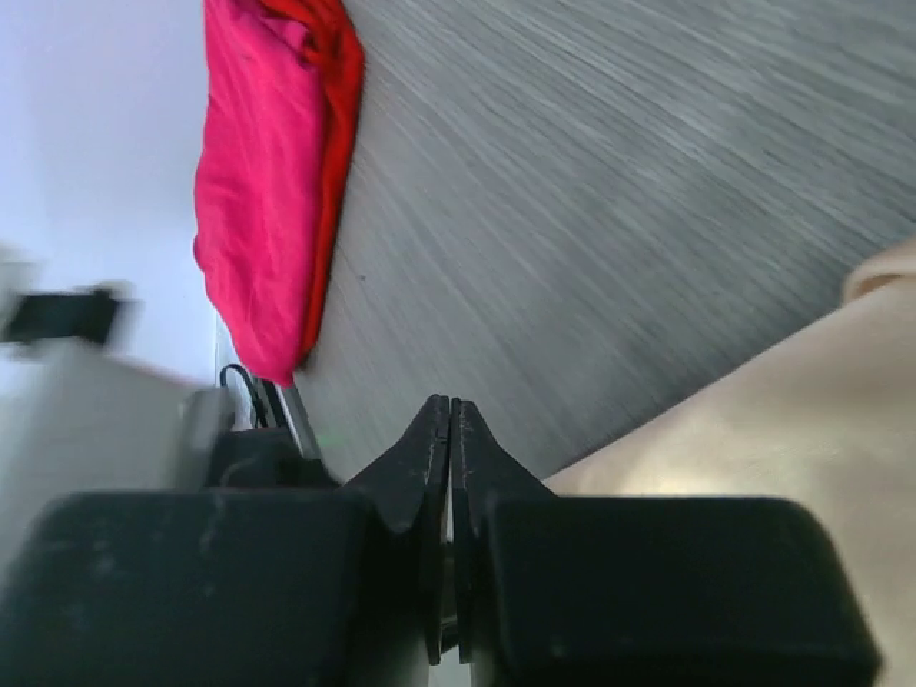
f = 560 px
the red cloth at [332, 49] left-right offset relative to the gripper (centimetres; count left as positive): 6.7
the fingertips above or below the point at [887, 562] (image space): above
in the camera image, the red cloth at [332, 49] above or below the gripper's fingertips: above
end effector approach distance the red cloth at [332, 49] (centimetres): 23.2
